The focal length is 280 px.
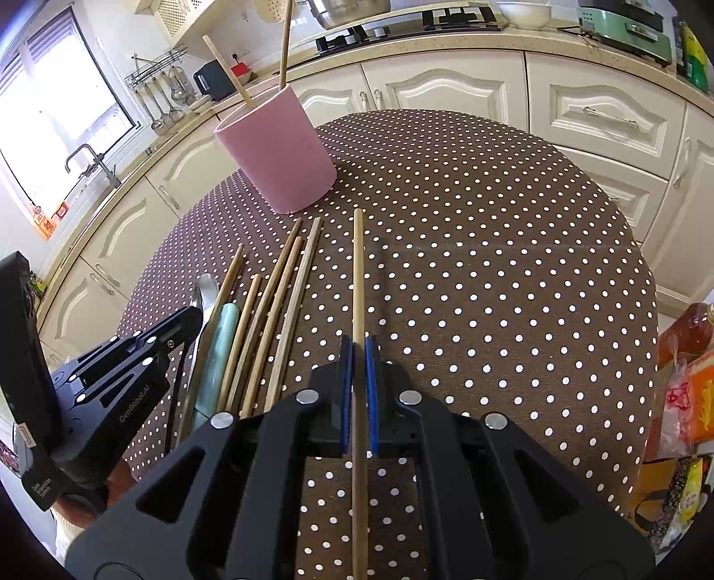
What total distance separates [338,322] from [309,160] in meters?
0.153

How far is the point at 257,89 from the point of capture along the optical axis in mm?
772

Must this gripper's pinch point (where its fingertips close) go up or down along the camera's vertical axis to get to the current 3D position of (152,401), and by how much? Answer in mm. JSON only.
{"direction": "down", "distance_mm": 20}

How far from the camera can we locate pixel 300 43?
41.56 inches

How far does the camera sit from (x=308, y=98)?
0.734 metres

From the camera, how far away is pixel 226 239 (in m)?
0.279

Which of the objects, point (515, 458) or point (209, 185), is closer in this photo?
point (515, 458)

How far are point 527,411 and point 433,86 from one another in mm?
676

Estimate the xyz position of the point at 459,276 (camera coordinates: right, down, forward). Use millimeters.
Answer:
(61, 1, 159)

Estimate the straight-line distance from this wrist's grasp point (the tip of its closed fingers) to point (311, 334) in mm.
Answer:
52

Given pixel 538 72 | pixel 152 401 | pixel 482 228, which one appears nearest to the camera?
pixel 152 401

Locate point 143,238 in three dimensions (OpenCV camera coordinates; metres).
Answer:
(-0.899, -0.154, 0.885)

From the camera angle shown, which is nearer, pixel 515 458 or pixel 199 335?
pixel 515 458

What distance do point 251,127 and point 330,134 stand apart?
7.73 inches

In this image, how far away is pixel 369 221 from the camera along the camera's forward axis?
21.6 cm

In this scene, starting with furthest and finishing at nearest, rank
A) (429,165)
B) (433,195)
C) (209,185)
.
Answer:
(209,185), (429,165), (433,195)

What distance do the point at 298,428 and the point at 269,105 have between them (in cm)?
21.9

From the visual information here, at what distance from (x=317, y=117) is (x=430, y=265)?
822 millimetres

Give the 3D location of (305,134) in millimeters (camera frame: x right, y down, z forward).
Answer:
(-48, -126, 221)

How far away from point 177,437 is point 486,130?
1.325 ft

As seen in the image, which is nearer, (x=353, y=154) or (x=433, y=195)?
(x=433, y=195)

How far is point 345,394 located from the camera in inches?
3.20

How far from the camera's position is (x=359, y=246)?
171 millimetres

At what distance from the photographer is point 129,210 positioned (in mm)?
800

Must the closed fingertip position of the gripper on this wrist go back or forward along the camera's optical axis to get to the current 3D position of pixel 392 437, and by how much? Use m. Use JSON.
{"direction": "back", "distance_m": 0.062}

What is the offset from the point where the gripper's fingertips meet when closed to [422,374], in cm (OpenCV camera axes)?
(3.1, 1.4, 0.3)

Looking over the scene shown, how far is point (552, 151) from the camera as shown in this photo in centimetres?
19.8
